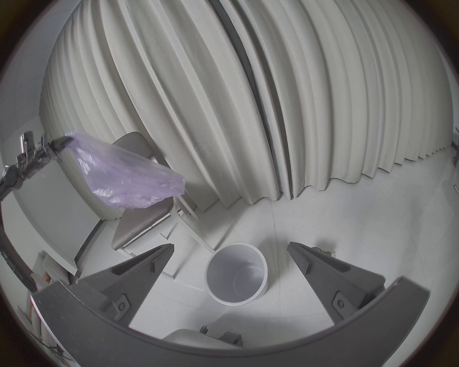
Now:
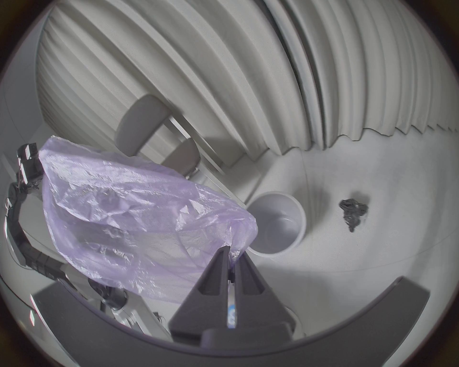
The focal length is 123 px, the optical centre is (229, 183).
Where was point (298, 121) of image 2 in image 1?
[268, 174]
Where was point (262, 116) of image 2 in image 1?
[235, 168]
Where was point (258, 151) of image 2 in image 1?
[231, 199]
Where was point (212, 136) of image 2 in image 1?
[189, 181]
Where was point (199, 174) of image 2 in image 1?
[169, 219]
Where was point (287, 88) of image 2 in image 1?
[259, 145]
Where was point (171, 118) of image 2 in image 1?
[153, 159]
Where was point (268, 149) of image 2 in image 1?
[240, 198]
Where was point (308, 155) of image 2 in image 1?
[277, 204]
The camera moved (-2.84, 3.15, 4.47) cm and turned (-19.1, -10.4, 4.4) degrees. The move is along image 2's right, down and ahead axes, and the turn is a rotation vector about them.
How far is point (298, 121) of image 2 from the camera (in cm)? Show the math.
Same point in image 1: (268, 174)
Lens distortion: too large to triangulate
Depth ≈ 56.4 cm
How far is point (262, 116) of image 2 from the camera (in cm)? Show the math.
Same point in image 1: (235, 168)
Lens distortion: too large to triangulate
Depth ≈ 60.9 cm
